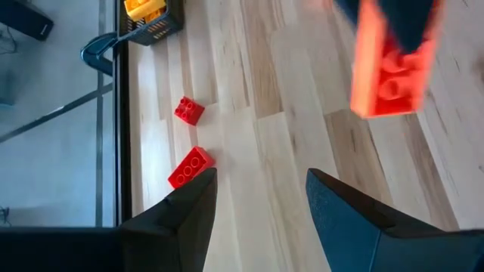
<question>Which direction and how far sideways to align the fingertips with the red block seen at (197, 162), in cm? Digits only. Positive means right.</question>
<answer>-7.3</answer>
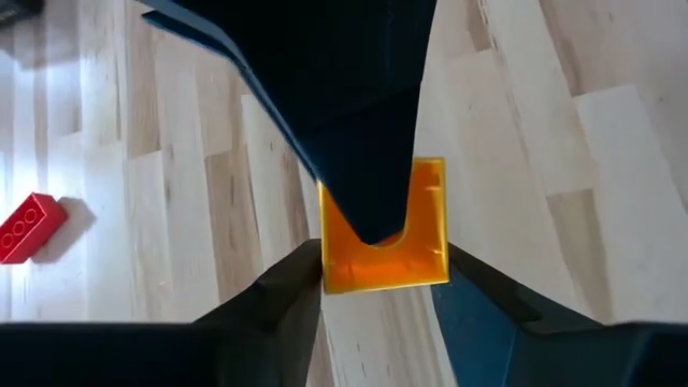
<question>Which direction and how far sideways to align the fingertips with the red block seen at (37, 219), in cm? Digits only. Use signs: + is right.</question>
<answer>-31.2</answer>
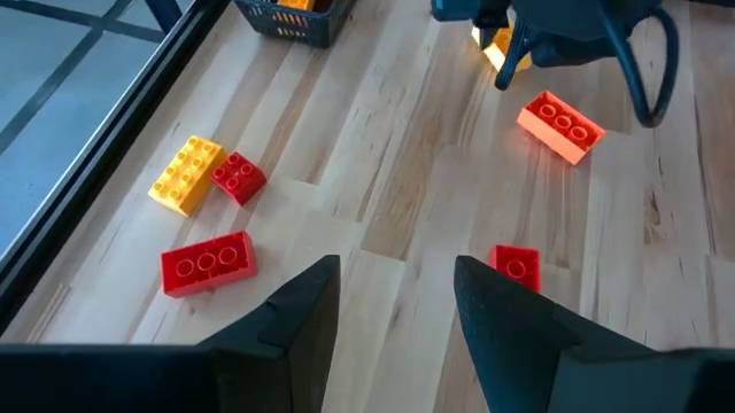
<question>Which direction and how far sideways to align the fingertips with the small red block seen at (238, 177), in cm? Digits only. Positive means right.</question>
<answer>-12.1</answer>
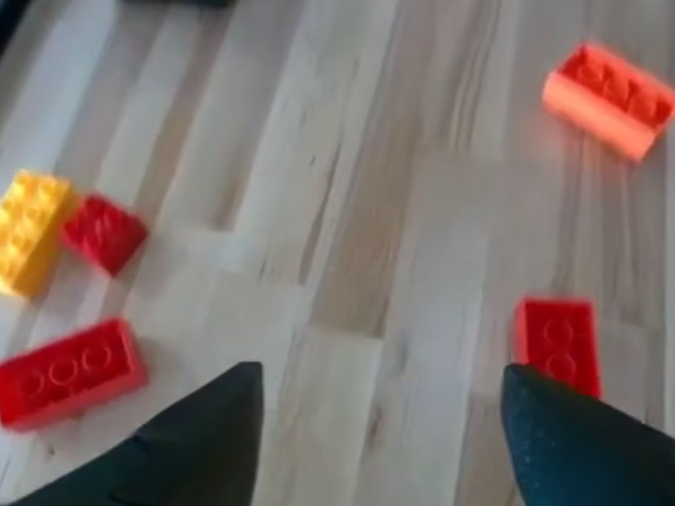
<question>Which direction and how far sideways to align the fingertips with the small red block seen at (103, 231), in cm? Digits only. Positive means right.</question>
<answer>-13.3</answer>
